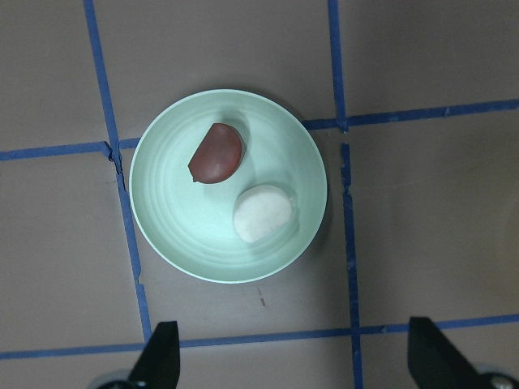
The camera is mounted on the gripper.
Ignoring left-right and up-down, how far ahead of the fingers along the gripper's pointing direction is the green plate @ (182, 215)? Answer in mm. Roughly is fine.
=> Around 249 millimetres forward.
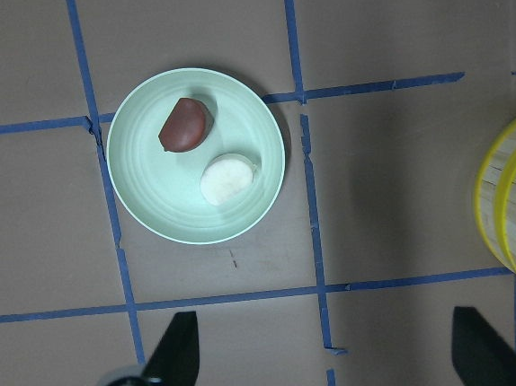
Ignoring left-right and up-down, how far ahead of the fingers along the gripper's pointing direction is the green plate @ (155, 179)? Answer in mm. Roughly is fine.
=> Around 334 millimetres forward.
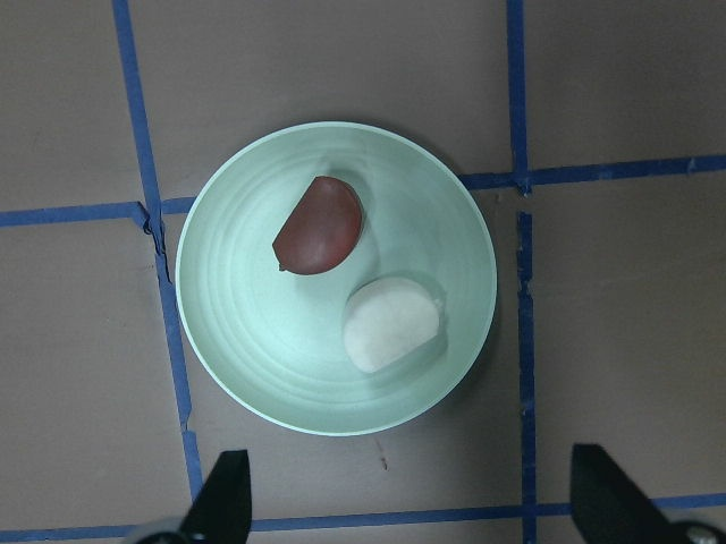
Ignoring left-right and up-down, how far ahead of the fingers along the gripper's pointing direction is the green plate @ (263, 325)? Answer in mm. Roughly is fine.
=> Around 195 millimetres forward.
